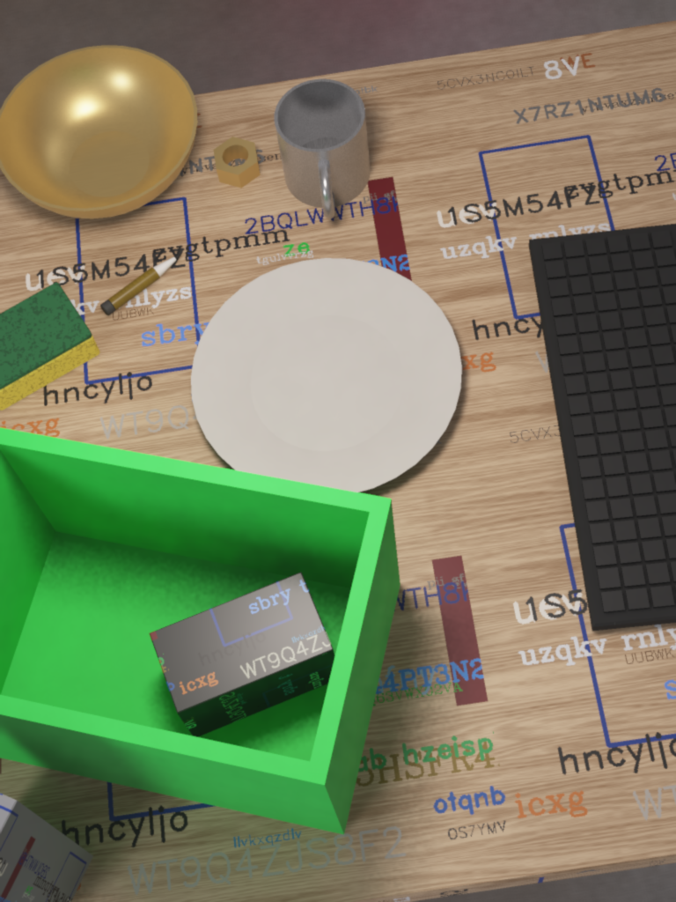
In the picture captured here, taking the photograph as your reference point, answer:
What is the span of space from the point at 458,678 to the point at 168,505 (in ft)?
0.85

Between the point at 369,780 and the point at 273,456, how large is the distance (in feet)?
0.91

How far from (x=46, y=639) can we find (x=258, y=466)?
219mm

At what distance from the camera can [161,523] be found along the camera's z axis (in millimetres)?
1076

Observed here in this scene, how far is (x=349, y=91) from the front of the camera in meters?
1.23

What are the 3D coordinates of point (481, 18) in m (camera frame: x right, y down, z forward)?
(0.224, -0.671, 2.170)

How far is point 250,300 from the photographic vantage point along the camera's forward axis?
3.998 feet

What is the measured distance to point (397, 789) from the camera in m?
1.04

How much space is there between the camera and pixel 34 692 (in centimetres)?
109.4

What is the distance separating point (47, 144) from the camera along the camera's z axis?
1.31 meters

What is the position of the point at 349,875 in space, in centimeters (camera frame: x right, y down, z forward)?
(0.9, 30.9, 101.9)

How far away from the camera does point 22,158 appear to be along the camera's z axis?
50.77 inches

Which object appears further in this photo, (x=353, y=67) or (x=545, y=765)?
(x=353, y=67)

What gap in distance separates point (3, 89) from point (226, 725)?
4.674 ft

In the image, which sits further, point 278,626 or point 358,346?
point 358,346

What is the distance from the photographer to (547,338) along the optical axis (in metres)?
1.18

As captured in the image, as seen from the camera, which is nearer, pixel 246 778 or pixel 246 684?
pixel 246 778

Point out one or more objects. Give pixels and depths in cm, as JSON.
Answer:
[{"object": "nut", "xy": [235, 152], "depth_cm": 129.8}, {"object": "box", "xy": [245, 655], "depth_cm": 101.6}]
